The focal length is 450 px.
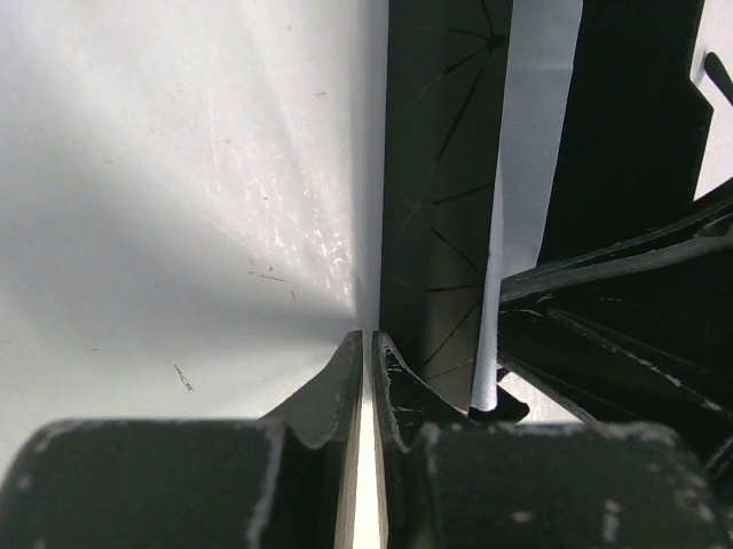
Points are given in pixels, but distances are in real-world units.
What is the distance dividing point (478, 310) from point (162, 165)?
0.312 feet

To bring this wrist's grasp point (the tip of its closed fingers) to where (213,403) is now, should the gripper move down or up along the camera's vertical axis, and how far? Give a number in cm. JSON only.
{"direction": "down", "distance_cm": 2.1}

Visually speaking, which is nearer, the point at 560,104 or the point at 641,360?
the point at 641,360

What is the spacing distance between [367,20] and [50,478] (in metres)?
0.13

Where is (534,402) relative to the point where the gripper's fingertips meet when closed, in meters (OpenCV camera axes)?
(0.081, 0.042, 0.066)

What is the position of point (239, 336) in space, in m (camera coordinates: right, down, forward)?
(-0.039, 0.018, 0.134)

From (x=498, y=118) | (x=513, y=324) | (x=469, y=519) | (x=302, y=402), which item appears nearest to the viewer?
(x=469, y=519)

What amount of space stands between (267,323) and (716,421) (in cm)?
11.9

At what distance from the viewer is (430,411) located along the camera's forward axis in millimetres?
81

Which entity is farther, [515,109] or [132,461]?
[515,109]

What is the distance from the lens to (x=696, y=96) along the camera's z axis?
0.477 ft

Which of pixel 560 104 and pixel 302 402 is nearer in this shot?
pixel 302 402

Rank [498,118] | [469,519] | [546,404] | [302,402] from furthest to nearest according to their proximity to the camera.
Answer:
[546,404] → [498,118] → [302,402] → [469,519]

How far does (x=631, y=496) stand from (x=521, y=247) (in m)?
0.14

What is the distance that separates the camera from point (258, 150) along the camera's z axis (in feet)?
0.40

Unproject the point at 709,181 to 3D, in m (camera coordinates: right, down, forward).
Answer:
(0.179, -0.051, 0.234)

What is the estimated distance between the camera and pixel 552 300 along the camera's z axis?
0.13 meters

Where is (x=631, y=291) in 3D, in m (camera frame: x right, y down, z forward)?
(0.068, 0.003, 0.116)

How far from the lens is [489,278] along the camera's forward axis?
0.13 m

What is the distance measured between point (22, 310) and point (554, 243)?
16.2 cm

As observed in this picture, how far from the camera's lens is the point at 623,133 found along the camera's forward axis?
0.493 feet

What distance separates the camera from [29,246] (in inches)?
4.04

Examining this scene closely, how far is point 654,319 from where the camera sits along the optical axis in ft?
0.37

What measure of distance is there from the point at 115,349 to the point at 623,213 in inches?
6.68

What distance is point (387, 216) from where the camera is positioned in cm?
13.5

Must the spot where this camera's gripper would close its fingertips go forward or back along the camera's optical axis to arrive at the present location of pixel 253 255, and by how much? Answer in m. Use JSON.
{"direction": "back", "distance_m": 0.020}

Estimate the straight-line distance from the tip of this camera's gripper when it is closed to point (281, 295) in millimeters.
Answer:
31
